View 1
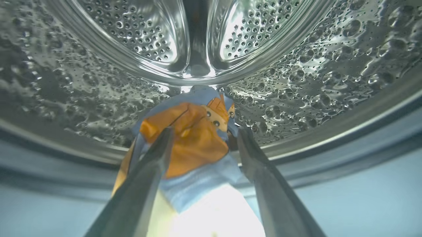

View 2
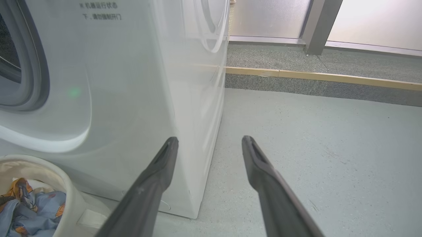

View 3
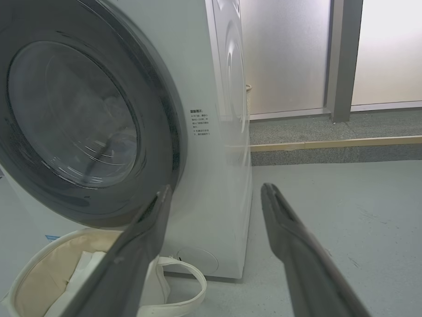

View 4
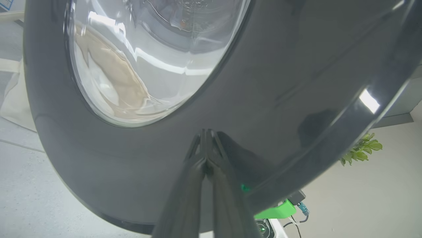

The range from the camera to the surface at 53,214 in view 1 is 11.4 cm.
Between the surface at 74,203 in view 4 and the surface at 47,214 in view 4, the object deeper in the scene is the surface at 74,203 in view 4.
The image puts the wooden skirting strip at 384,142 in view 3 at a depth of 98.5 cm.
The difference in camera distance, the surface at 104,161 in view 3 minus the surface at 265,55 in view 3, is -62.2 cm.
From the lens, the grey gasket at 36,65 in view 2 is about 17.0 cm away.
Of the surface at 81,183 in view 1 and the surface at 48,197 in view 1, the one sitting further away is the surface at 81,183 in view 1.
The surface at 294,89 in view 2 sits 81.3 cm from the camera.
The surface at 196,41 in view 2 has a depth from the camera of 19.1 cm.
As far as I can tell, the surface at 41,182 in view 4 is 43.4 cm from the camera.
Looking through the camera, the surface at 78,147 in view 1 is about 15.1 cm away.
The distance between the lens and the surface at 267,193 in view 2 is 6.9 cm.
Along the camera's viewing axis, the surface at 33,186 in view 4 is 41.6 cm out.
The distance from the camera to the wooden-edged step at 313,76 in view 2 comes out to 75.7 cm.
